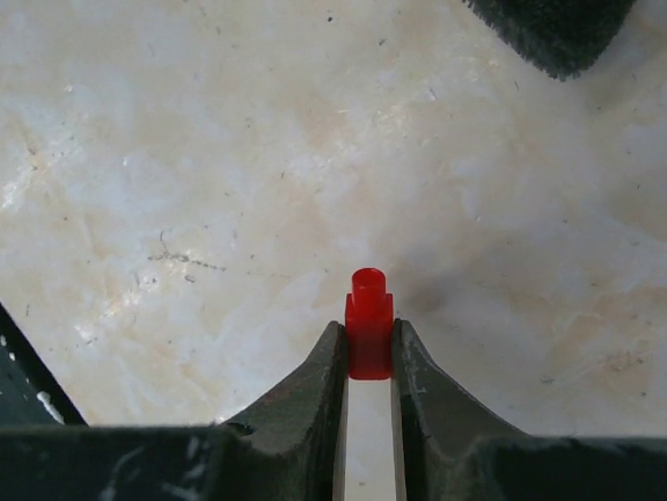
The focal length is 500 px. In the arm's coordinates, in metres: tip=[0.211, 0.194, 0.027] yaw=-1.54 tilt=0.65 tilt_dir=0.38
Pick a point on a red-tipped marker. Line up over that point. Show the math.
Red-tipped marker: pixel (367, 302)
Where the gripper would land: (373, 331)
Error right in the picture ~ 0.001 m
Error up in the picture ~ 0.013 m
Picture right, in the arm's axes = (cos(yaw), sin(yaw)) = (cos(-1.54), sin(-1.54)) = (0.031, -1.000)
Picture up, in the arm's axes = (-sin(yaw), cos(yaw)) = (1.000, 0.031)
Move = error right * picture right + error up * picture up = 0.001 * (0.031, -1.000) + 0.013 * (1.000, 0.031) = (0.013, -0.001) m
New position = tip + move = (0.211, 0.194) + (0.013, -0.001) = (0.224, 0.193) m
Distance to move = sqrt(0.013**2 + (-0.001)**2) = 0.013 m
Lined up already (within 0.02 m)? 0.013 < 0.02, so yes
